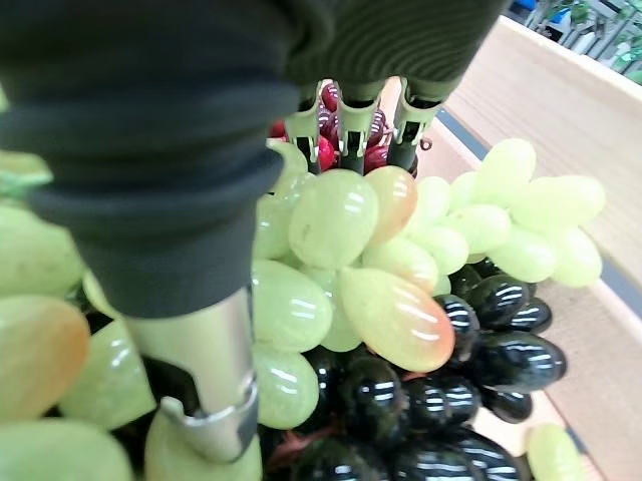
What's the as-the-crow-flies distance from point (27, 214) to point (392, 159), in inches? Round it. Roughly 6 inches in a straight line.
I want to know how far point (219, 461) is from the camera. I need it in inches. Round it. Its depth is about 3 inches.
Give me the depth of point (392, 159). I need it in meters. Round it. Somewhere near 0.16 meters.
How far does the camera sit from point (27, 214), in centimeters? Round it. It's 9 centimeters away.
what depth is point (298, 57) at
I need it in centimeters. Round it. About 6 centimeters.
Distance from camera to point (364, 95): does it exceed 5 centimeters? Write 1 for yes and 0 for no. 1
